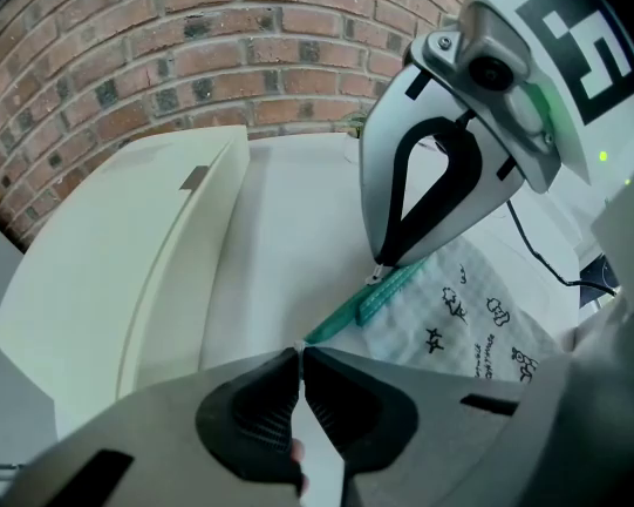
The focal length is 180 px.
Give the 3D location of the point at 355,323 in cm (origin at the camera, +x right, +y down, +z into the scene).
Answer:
(2.7, 4.7, 11.4)

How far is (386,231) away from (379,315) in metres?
0.053

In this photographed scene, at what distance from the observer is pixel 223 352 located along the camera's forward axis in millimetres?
98

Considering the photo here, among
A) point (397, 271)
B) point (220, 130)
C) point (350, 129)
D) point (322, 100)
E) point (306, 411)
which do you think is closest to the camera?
point (306, 411)

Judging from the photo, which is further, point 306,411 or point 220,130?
point 220,130

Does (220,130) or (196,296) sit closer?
(196,296)

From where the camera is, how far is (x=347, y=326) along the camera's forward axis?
4.50 inches

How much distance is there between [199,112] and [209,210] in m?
0.282

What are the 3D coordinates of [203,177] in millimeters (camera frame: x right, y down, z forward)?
(-85, -59, 114)

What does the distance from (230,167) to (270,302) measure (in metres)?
0.145

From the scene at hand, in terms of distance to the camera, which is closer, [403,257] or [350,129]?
[403,257]

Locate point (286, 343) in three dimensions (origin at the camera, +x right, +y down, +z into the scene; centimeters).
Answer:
(-2.0, 6.0, 10.8)

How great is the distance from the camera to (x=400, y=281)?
0.118 m

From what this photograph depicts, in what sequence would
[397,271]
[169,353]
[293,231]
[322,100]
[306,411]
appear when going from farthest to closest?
[322,100], [293,231], [397,271], [306,411], [169,353]

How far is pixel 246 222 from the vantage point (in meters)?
0.171

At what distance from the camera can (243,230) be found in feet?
0.540

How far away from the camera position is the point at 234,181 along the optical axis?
0.181 m

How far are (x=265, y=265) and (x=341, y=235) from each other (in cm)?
7.8

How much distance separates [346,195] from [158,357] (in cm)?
22.5

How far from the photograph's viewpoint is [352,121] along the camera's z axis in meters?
0.221

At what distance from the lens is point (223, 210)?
0.150 meters

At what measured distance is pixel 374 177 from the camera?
0.308ft

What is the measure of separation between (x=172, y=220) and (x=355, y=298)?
0.407 feet
